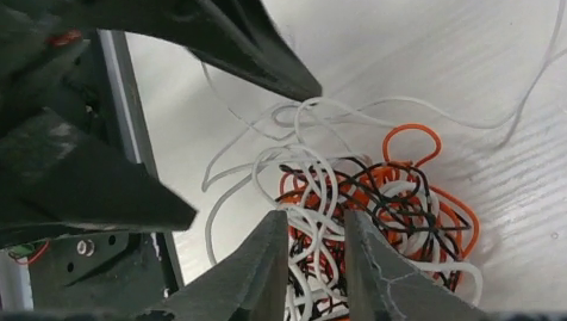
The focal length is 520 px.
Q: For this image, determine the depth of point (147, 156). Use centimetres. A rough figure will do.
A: It's 33 centimetres away.
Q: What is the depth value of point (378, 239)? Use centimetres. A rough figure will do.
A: Point (378, 239) sits about 11 centimetres away.
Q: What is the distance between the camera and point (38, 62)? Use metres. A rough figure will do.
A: 0.17 metres or so.
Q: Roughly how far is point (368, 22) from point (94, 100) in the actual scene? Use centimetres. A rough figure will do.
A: It's about 19 centimetres.
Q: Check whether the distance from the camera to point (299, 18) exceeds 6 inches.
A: yes
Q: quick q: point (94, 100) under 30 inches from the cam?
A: yes
